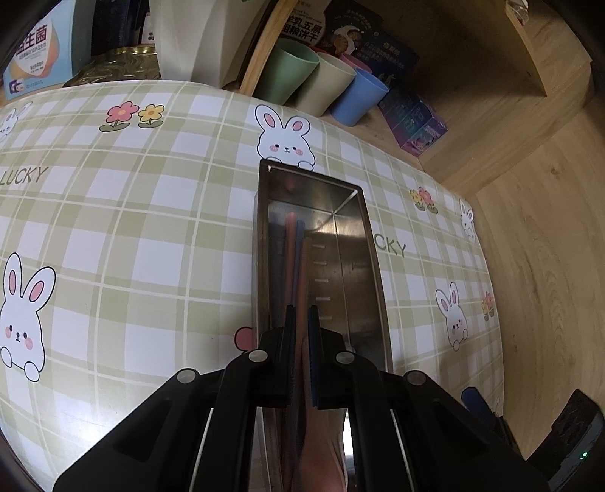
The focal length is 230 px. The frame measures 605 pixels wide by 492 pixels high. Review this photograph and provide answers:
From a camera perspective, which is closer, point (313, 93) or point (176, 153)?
point (176, 153)

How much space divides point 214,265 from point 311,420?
127 mm

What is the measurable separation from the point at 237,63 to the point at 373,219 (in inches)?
11.62

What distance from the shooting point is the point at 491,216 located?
40.3cm

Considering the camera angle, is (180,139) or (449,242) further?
(449,242)

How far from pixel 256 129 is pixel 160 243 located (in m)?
0.163

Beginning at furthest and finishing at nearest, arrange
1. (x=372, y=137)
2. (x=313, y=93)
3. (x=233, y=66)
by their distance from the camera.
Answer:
(x=372, y=137), (x=313, y=93), (x=233, y=66)

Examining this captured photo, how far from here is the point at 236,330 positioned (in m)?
0.149

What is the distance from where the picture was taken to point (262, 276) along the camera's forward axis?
130 millimetres

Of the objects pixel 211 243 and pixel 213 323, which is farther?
pixel 211 243

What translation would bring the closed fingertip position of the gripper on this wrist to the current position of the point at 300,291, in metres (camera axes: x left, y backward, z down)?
(0.000, -0.041, -0.005)

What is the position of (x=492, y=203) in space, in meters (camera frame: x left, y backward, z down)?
(-0.451, -0.402, -0.113)

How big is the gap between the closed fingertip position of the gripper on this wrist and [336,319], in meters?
0.067

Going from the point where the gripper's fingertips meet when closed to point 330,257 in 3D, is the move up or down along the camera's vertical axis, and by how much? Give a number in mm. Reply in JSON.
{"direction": "up", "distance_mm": 30}

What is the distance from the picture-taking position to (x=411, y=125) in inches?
16.49

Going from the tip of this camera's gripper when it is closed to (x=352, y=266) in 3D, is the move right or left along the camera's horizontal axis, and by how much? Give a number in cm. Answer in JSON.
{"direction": "right", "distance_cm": 4.6}

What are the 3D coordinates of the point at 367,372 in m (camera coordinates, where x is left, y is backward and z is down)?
(-0.023, -0.070, 0.042)

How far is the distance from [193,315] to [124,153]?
162 millimetres

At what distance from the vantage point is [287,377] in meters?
0.075

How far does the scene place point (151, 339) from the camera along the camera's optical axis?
0.120 m

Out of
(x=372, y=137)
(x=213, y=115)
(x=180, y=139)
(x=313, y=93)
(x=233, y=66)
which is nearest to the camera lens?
(x=180, y=139)

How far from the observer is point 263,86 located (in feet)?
0.861

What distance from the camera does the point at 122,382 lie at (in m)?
0.098

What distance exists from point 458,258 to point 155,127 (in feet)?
1.543

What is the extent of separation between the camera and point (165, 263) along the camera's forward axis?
0.144 meters

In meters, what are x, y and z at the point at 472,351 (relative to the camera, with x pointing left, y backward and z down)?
(-0.265, -0.264, 0.154)

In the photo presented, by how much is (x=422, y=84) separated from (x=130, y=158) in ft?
2.206
